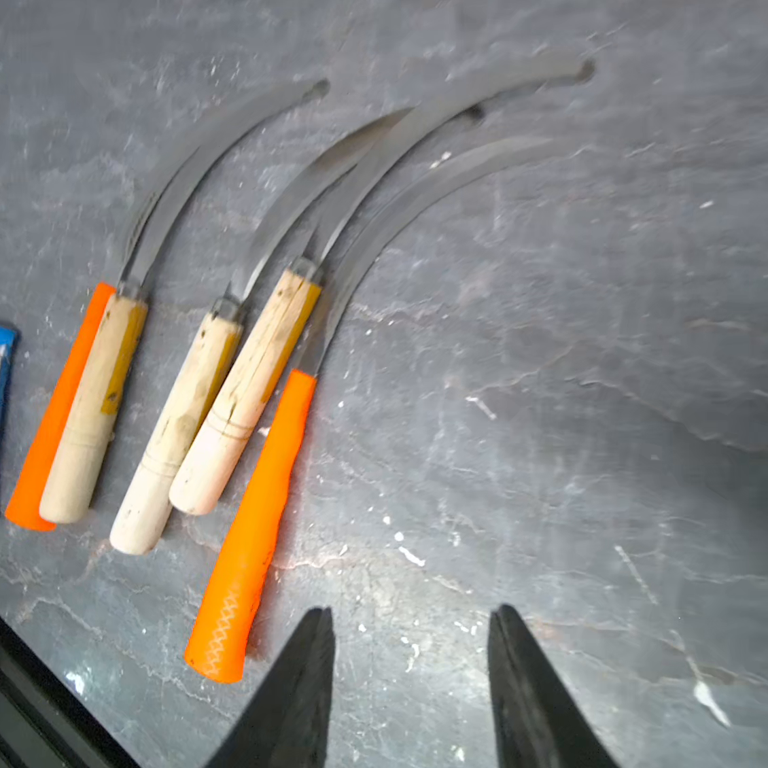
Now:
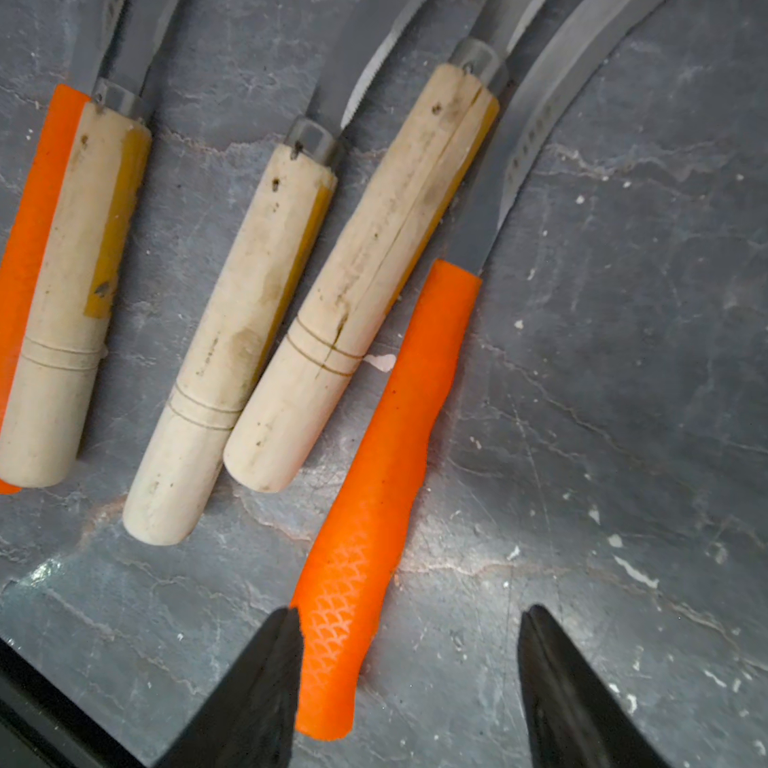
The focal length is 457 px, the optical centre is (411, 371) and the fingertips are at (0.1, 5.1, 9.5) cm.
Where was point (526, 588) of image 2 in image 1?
[351, 574]
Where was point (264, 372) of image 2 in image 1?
[194, 439]
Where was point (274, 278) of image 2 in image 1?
[202, 385]
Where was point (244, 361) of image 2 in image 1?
[184, 434]
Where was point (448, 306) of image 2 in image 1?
[296, 396]
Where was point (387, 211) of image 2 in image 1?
[256, 346]
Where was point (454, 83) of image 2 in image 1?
[288, 279]
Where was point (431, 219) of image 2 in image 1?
[283, 348]
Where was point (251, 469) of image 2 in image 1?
[182, 498]
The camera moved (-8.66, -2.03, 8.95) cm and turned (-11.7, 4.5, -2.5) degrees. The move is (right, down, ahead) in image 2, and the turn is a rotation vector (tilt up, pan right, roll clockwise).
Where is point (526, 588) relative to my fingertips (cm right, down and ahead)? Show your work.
In image 1: (351, 574)
Lens distortion: small
Corrected for the turn = (351, 574) rotated by (11.7, -4.5, 2.5) degrees = (313, 469)
Disparity in x = 313 − 526 = -213 px
Pixels from centre = 313 − 411 = -98 px
Depth = (focal length × move right − pixels from centre × move ahead) / disparity = (457 × (-8.66) − (-98) × 8.95) / (-213) = (-3957.62 − (-877.1)) / (-213) = -3080.52 / (-213) = 14.5 cm
Right of the camera ≈ 3.7 cm
Down from the camera ≈ 6.4 cm
Offset = (right, down, depth) − fingertips = (3.7, 6.4, 14.5) − (0.1, 5.1, 9.5) = (3.6, 1.3, 5.0) cm
Would the fingertips close on that exact spot? no
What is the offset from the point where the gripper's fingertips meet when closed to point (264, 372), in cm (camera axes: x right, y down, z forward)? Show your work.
In image 1: (194, 439)
Lens distortion: small
Corrected for the turn = (194, 439) rotated by (11.7, -4.5, 2.5) degrees = (149, 335)
Disparity in x = 149 − 264 = -115 px
Pixels from centre = 149 − 411 = -262 px
Depth = (focal length × move right − pixels from centre × move ahead) / disparity = (457 × (-8.66) − (-262) × 8.95) / (-115) = (-3957.62 − (-2344.9)) / (-115) = -1612.72 / (-115) = 14.0 cm
Right of the camera = (x − centre x) × depth / focal length = (264 − 411) × 14.0 / 457 = -4.5 cm
Down from the camera = (y − centre y) × depth / focal length = (372 − 371) × 14.0 / 457 = 0.0 cm
Offset = (right, down, depth) − fingertips = (-4.5, 0.0, 14.0) − (0.1, 5.1, 9.5) = (-4.6, -5.1, 4.5) cm
Would the fingertips close on that exact spot? no
